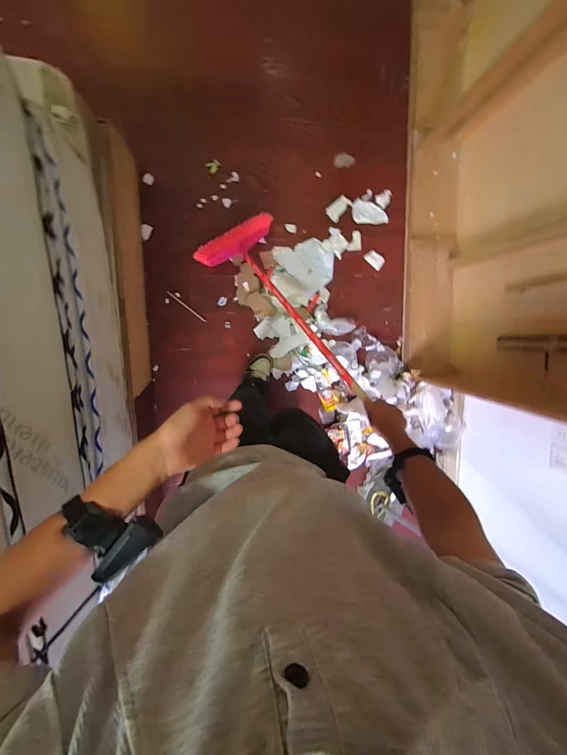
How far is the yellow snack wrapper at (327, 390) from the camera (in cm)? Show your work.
Opposite edges: (322, 369), (337, 410)
Actual size ≈ 19.7 cm
Apparent size = √((337 - 322)² + (410 - 369)²) = 44 px
Focal length ≈ 310 px
Depth = focal length · actual size / apparent size = 310 · 19.7 / 44 = 138.8 cm
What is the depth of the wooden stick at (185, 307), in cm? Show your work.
Opposite edges: (167, 291), (206, 321)
Actual size ≈ 20.6 cm
Apparent size = √((206 - 167)² + (321 - 291)²) = 49 px
Depth = focal length · actual size / apparent size = 310 · 20.6 / 49 = 130.3 cm
